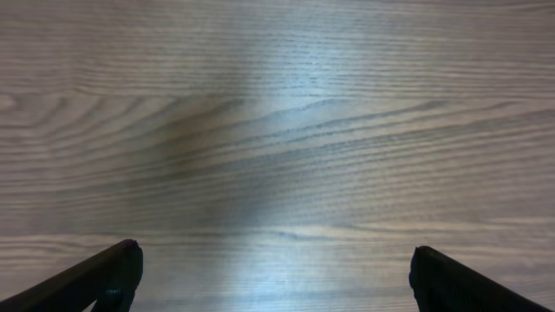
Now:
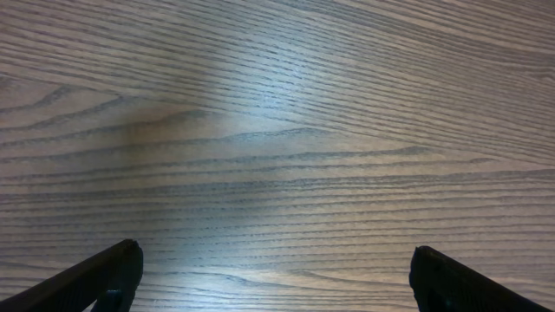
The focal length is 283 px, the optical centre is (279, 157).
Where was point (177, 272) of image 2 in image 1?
[240, 232]
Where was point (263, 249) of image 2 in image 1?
[307, 207]
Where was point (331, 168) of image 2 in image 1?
[356, 131]
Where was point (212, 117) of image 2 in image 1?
[249, 103]
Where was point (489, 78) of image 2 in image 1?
[501, 24]
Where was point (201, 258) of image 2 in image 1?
[257, 220]
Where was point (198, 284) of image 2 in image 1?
[258, 241]
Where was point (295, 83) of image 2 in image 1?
[313, 63]
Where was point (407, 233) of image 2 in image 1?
[438, 182]
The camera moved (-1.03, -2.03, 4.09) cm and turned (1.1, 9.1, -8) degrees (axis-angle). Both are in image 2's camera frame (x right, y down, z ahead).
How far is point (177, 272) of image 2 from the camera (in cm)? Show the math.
In image 1: (240, 232)
Lens distortion: small
Corrected for the turn = (240, 232) rotated by (-1.1, -9.1, 8) degrees = (181, 231)
Shift in y = 231 - 272 = -41 px
Pixels from centre = 231 - 157 = 74 px
Depth = (focal length * move down - pixels from centre * move ahead) / shift = (283 * (-2.03) - 74 * 4.09) / (-41) = (-574.49 - 302.66) / (-41) = -877.15 / (-41) = 21.4 cm
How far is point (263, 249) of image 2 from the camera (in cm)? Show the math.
In image 1: (307, 207)
Lens distortion: small
Corrected for the turn = (307, 207) rotated by (-1.1, -9.1, 8) degrees = (254, 213)
Shift in y = 213 - 249 = -36 px
Pixels from centre = 213 - 157 = 56 px
Depth = (focal length * move down - pixels from centre * move ahead) / shift = (283 * (-2.03) - 56 * 4.09) / (-36) = (-574.49 - 229.04) / (-36) = -803.53 / (-36) = 22.3 cm
